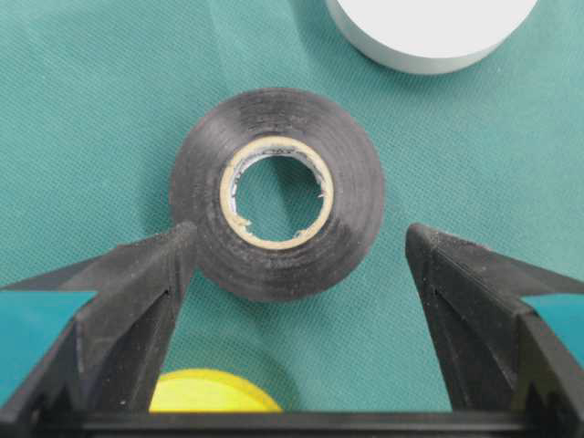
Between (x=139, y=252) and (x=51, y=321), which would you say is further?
(x=139, y=252)

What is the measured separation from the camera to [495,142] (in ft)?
0.681

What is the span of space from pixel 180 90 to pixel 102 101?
0.093 ft

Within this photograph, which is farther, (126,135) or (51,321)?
(126,135)

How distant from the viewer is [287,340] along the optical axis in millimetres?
201

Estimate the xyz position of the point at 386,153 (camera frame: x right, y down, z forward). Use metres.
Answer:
(0.037, -0.022, 0.208)

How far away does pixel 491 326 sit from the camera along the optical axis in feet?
0.319

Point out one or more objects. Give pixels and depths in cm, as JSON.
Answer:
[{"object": "black tape roll", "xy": [213, 182], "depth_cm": 18.8}, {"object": "yellow roll", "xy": [205, 394], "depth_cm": 18.2}]

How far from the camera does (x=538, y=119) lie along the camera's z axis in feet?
0.683

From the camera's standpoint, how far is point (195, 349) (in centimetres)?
20.1

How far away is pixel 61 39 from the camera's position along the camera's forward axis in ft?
0.696

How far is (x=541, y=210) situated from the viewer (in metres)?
0.205

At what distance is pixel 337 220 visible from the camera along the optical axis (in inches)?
7.35

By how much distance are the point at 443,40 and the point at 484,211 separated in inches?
2.40

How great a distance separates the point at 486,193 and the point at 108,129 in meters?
0.137

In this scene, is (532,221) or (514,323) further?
(532,221)

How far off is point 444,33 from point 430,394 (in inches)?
4.81

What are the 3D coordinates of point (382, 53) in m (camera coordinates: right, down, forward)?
(0.034, -0.056, 0.200)
